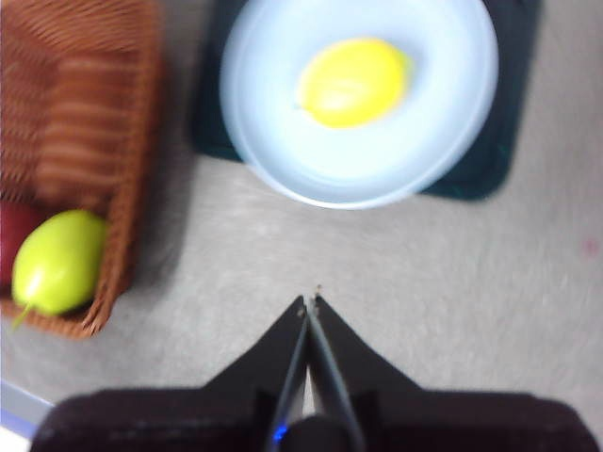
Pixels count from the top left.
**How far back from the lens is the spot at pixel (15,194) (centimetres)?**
40.8 centimetres

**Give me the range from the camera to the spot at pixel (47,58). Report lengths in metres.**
0.416 metres

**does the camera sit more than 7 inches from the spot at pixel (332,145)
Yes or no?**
yes

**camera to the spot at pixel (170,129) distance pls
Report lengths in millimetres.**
394 millimetres

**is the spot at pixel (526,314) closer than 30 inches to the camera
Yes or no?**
yes

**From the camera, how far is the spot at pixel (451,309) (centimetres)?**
31.1 centimetres

